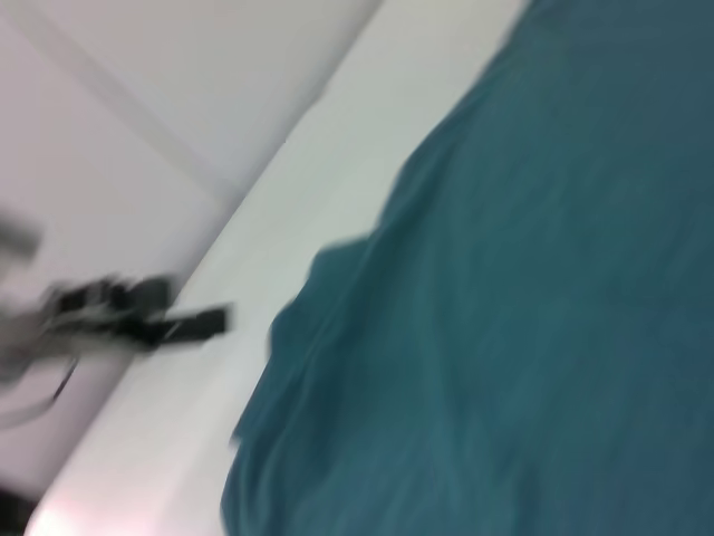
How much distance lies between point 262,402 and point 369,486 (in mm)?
161

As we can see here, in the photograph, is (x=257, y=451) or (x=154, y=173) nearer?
(x=257, y=451)

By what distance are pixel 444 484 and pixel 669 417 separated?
130 millimetres

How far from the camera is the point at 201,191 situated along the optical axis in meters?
0.81

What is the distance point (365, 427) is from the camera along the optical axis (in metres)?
0.45

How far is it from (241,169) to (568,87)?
0.45 m

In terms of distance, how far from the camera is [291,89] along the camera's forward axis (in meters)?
0.85

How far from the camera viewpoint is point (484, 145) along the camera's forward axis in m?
0.53

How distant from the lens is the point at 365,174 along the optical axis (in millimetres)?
649

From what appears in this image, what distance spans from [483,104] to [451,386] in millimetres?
262

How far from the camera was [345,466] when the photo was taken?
44.7cm

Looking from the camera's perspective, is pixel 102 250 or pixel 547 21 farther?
pixel 102 250

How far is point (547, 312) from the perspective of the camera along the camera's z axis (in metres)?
0.40

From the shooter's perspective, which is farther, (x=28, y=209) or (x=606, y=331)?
(x=28, y=209)

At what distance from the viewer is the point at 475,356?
16.54 inches

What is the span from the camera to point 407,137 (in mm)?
631

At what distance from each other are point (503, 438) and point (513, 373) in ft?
0.13

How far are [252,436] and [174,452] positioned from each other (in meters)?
0.13

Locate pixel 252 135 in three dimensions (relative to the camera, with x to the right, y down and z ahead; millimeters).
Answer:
(-137, -166, 833)

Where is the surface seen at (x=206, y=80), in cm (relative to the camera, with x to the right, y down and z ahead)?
(-18.2, -22.0, 78.8)

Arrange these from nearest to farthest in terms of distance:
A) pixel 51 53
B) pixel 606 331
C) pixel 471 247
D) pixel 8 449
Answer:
1. pixel 606 331
2. pixel 471 247
3. pixel 51 53
4. pixel 8 449

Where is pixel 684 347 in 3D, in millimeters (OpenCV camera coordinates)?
(154, 37, 329)

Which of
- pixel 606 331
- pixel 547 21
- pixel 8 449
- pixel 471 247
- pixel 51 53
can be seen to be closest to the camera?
pixel 606 331
